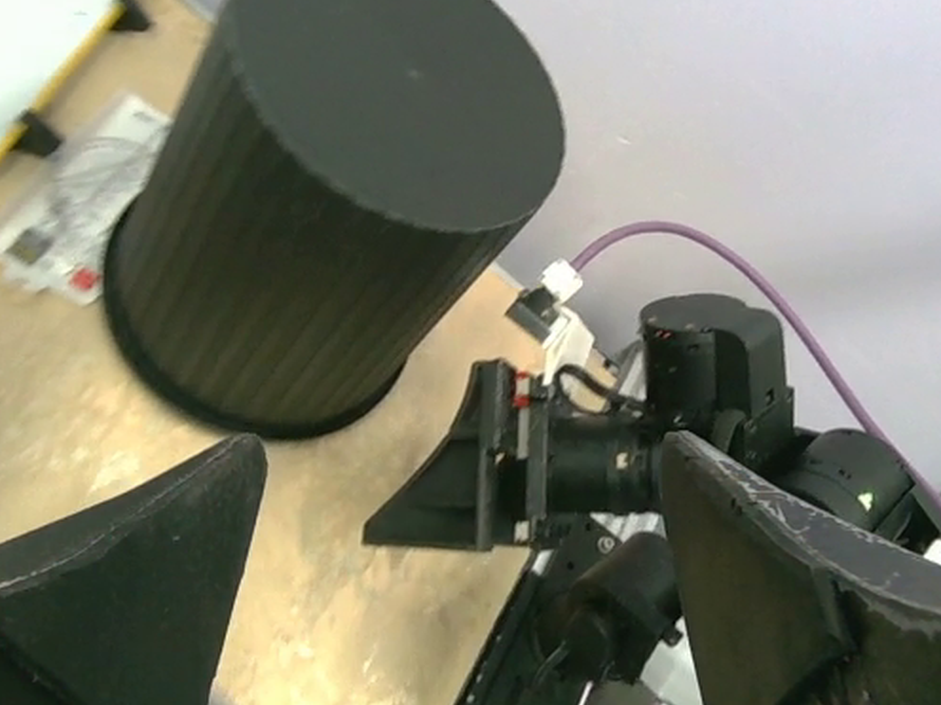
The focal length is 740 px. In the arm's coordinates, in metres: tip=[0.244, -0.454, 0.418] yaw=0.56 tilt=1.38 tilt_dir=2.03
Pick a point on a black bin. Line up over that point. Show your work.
Black bin: at (363, 146)
Where the gripper would land: (170, 648)
Error right in the picture ≈ 0.006 m
Error up in the picture ≈ 0.186 m
Picture right, in the arm's axes = (cos(yaw), sin(yaw)) = (cos(0.56), sin(0.56)) = (0.847, 0.531)
Picture up, in the arm's axes = (-sin(yaw), cos(yaw)) = (-0.531, 0.847)
Move = error right * picture right + error up * picture up = 0.006 * (0.847, 0.531) + 0.186 * (-0.531, 0.847) = (-0.094, 0.161) m
New position = tip + move = (0.244, -0.454) + (-0.094, 0.161) = (0.150, -0.293) m
Distance to move = sqrt((-0.094)^2 + 0.161^2) = 0.186 m
Lined up before moving (within 0.02 m)? 0.186 >= 0.02, so no
